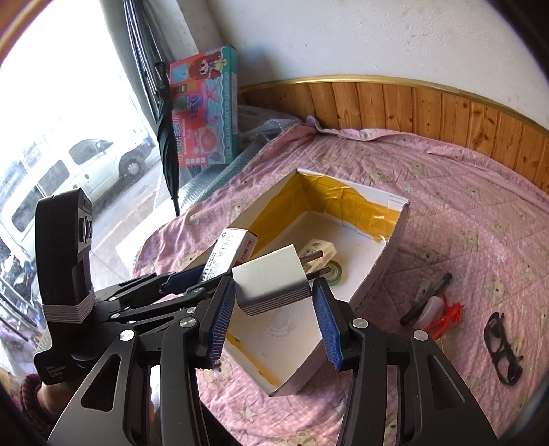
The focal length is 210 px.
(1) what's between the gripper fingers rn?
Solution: a small white squarish object
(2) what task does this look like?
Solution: Looks like small items are being moved into or out of an open box using handheld grippers.
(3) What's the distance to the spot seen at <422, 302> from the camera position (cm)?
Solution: Approx. 24.6 centimeters
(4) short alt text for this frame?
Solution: Grippers over an open box on a pink floral bedspread
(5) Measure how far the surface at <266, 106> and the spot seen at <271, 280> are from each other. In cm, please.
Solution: Approx. 92.0 centimeters
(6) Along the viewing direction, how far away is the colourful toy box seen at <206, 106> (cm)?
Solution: Approx. 68.7 centimeters
